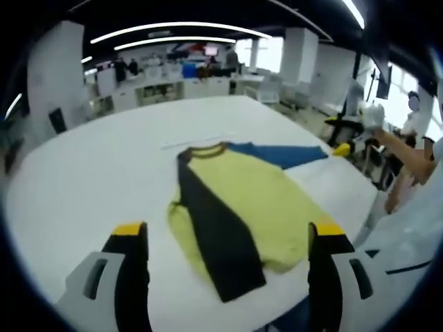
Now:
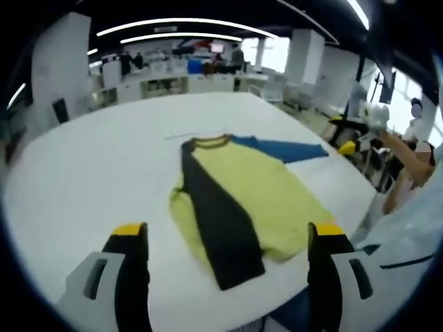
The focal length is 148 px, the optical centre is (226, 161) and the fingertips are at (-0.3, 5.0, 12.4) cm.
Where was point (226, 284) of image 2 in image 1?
[227, 296]
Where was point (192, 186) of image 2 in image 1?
[189, 198]
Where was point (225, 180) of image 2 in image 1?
[222, 190]
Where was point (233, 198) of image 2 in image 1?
[231, 209]
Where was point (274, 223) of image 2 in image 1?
[273, 232]
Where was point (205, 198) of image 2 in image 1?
[202, 211]
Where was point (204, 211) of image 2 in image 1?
[202, 223]
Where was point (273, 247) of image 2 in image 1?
[274, 259]
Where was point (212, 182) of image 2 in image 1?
[208, 194]
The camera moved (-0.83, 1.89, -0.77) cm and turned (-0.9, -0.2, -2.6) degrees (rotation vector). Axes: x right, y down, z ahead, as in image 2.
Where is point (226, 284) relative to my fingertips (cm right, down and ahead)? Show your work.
Same point in image 1: (227, 296)
Lens distortion: too large to triangulate
Depth by eye ≈ 18.1 cm
Right of the camera ≈ 0.0 cm
Down from the camera ≈ 20.4 cm
From the fingertips = (right, down, depth) - fingertips = (0.0, 20.4, 18.1) - (-0.3, 5.0, 12.4) = (0.3, 15.4, 5.7) cm
Between the fingers? no
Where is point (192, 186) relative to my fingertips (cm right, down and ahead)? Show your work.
Same point in image 1: (189, 198)
Lens distortion: small
With the camera's turn undone = (189, 198) rotated by (0.9, 0.2, 2.6) degrees = (188, 194)
Shift in y = 194 - 186 = 8 px, too small to triangulate
Depth by eye ≈ 33.3 cm
Right of the camera ≈ -7.9 cm
Down from the camera ≈ 5.7 cm
From the fingertips = (right, down, depth) - fingertips = (-7.9, 5.7, 33.3) - (-0.3, 5.0, 12.4) = (-7.6, 0.7, 20.9) cm
Between the fingers? no
